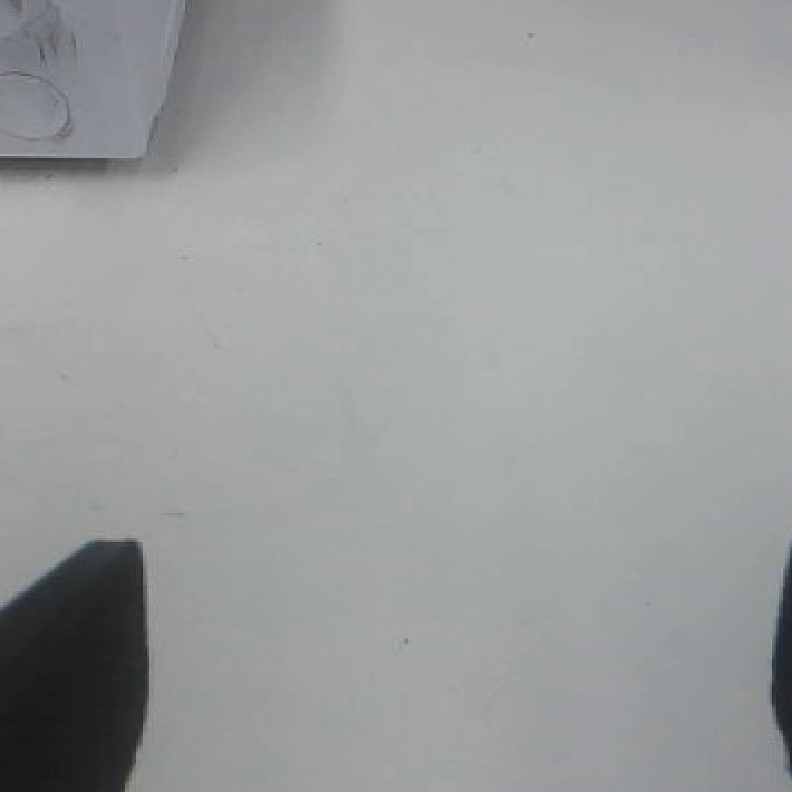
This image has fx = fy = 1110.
How far left or right should I steer the arm to line up with the round button located at (25, 103), in cm?
Answer: left: 18.0
Tell me the along-axis distance from the gripper's tips to the round button located at (25, 103). In cm, please. Digits only.
Answer: 38.5
